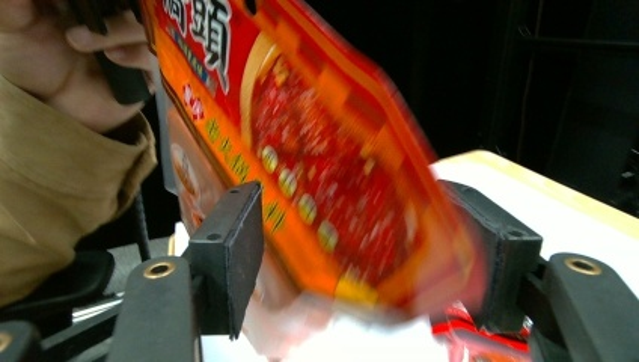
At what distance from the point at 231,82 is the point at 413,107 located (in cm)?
133.8

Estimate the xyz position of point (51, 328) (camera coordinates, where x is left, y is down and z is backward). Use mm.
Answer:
(291, 160, -354)

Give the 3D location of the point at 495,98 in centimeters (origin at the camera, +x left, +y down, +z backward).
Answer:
(-72.0, -33.6, -133.2)

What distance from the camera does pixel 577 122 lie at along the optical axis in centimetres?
128.5

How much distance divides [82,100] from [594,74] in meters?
1.561

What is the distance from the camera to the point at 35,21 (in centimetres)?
20.3

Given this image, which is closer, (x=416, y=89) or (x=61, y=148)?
(x=61, y=148)

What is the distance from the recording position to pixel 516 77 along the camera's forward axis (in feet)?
4.174

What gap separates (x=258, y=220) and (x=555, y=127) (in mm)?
1603

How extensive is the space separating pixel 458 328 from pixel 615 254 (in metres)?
0.221

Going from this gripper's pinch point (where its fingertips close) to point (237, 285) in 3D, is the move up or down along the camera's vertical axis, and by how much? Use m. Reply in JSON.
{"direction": "down", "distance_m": 0.018}

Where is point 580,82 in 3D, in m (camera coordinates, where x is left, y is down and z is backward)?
(-0.989, -0.373, -1.227)

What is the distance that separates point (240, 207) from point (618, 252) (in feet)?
1.455

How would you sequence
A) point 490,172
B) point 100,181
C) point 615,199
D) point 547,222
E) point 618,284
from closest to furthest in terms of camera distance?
point 618,284 → point 100,181 → point 547,222 → point 490,172 → point 615,199

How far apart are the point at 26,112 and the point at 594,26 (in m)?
1.524

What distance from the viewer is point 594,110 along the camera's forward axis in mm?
1242

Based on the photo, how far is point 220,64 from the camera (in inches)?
5.38

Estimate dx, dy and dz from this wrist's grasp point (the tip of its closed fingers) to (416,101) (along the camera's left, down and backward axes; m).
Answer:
(-0.398, -0.337, -1.252)

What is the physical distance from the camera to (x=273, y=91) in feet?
0.394

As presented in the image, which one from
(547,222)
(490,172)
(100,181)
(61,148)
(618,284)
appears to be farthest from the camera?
(490,172)

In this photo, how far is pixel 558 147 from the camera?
1357mm

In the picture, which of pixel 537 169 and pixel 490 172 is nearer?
pixel 490 172

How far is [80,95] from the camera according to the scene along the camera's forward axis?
241mm

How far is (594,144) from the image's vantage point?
1.283m

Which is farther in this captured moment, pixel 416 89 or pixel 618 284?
pixel 416 89

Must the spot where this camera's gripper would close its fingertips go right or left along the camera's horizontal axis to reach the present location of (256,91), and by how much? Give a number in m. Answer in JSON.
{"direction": "left", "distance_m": 0.033}

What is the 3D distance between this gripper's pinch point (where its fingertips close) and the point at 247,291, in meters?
0.045
